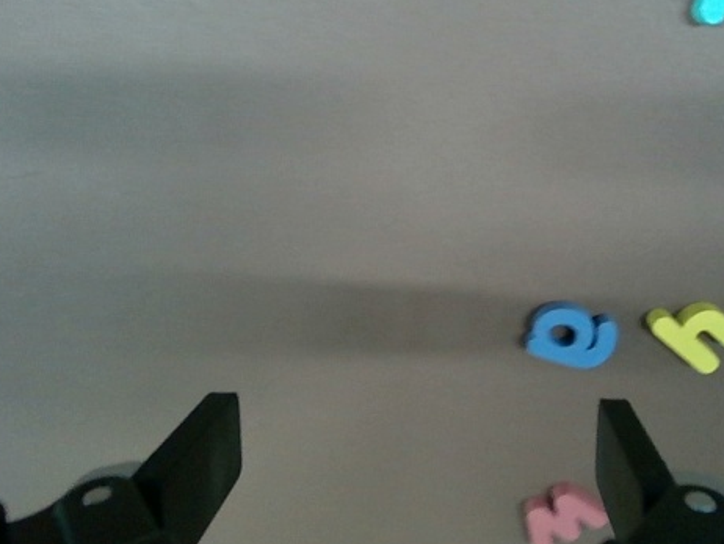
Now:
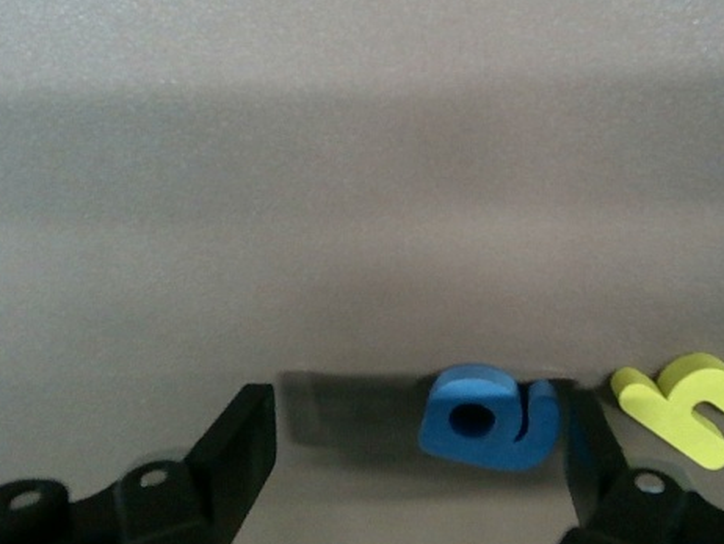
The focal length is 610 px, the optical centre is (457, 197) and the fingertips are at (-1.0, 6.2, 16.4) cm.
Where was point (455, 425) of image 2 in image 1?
[552, 338]
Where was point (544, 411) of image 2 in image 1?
[607, 331]
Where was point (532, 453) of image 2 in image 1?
[598, 356]
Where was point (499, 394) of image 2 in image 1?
[579, 321]
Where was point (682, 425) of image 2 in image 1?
[689, 345]
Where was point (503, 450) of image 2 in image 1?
[581, 354]
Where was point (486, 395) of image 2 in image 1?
[572, 321]
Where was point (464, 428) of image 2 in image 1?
[557, 341]
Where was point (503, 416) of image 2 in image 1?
[582, 334]
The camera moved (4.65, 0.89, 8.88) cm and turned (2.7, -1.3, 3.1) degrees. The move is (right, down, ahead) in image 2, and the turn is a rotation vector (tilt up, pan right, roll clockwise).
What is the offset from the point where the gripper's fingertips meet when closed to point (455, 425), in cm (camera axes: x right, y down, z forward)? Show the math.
In image 1: (552, 338)
Lens distortion: small
With the camera's turn undone = (552, 338) rotated by (-2.7, 1.3, -3.1) degrees = (576, 363)
Shift in x = 576 - 455 = 121 px
Pixels from centre = 576 - 457 = 119 px
Depth = (focal length * move right - pixels from centre * move ahead) / shift = (610 * 4.65 - 119 * 8.88) / 121 = (2836.5 - 1056.72) / 121 = 1779.78 / 121 = 14.7 cm
Right of the camera = (x - centre x) * depth / focal length = (455 - 457) * 14.7 / 610 = 0.0 cm
Down from the camera = (y - centre y) * depth / focal length = (425 - 197) * 14.7 / 610 = 5.5 cm
Offset = (right, down, depth) - fingertips = (0.0, 5.5, 14.7) - (-1.0, 6.2, 16.4) = (1.0, -0.7, -1.7) cm
Is that point where the fingertips would close? yes
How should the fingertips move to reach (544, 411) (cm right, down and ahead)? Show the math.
In image 1: (607, 331)
Lens distortion: small
With the camera's turn undone = (607, 331) rotated by (-2.7, 1.3, -3.1) degrees = (632, 353)
Shift in x = 632 - 544 = 88 px
Pixels from centre = 632 - 457 = 175 px
Depth = (focal length * move right - pixels from centre * move ahead) / shift = (610 * 4.65 - 175 * 8.88) / 88 = (2836.5 - 1554) / 88 = 1282.5 / 88 = 14.6 cm
Right of the camera = (x - centre x) * depth / focal length = (544 - 457) * 14.6 / 610 = 2.1 cm
Down from the camera = (y - centre y) * depth / focal length = (411 - 197) * 14.6 / 610 = 5.1 cm
Offset = (right, down, depth) - fingertips = (2.1, 5.1, 14.6) - (-1.0, 6.2, 16.4) = (3.1, -1.1, -1.8) cm
Is that point where the fingertips would close? maybe
